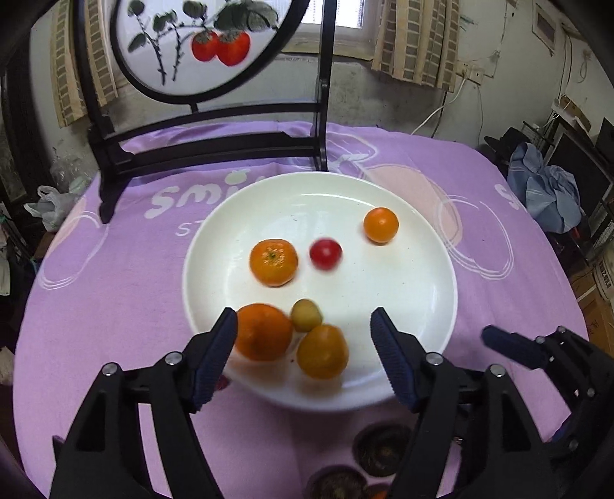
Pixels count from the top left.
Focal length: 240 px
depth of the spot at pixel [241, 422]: 0.145 m
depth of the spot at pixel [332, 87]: 0.750 m
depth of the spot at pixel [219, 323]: 0.099 m
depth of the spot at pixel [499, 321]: 0.193 m
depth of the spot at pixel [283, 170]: 0.330 m
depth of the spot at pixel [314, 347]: 0.152 m
